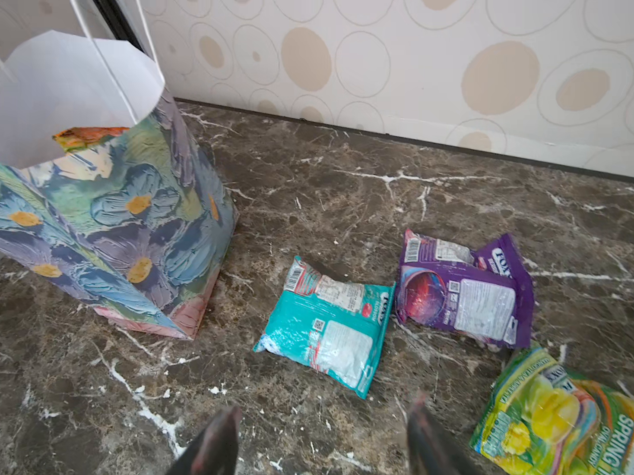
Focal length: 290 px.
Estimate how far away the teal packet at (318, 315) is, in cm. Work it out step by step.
Real size ≈ 13.6 cm
Edges: (279, 298), (382, 343)
Size in pixels = √((382 − 279)² + (343 − 298)²) = 112 px
Distance from the camera = focal length × real size / size in pixels = 290 × 13.6 / 112 = 35.2 cm
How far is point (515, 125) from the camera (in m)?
0.49
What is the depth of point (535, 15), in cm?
38.1
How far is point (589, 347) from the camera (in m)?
0.34
